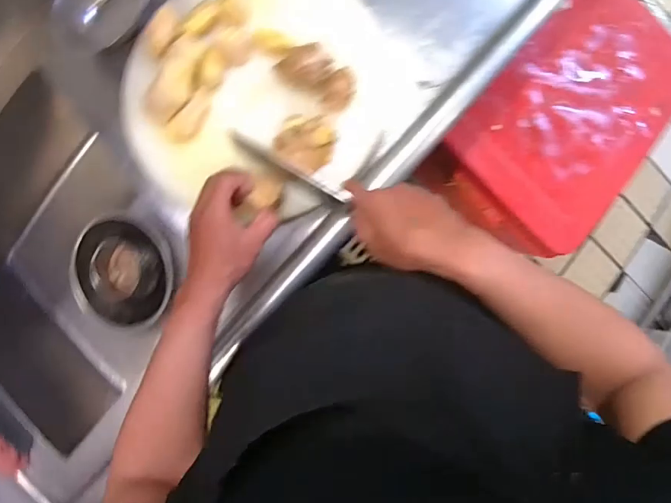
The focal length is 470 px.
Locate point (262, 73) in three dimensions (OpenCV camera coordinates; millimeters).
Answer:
(-98, -225, 570)

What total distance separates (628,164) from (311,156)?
79.0 centimetres

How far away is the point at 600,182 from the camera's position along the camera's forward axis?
0.913 m

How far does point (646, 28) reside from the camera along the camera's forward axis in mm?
880

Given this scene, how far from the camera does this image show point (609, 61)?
0.890 m

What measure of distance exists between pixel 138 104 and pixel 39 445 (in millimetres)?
675

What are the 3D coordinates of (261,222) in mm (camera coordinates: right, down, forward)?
(-85, -32, 534)

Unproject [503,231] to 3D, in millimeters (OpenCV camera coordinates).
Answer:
(381, -40, 1023)

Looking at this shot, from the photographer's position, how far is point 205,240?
0.497m

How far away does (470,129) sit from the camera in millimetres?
925

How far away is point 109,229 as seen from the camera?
0.970m

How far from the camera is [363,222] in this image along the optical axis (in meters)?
0.491

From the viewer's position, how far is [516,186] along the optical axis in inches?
35.96

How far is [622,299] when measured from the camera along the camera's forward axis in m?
1.436

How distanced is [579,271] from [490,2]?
3.370ft
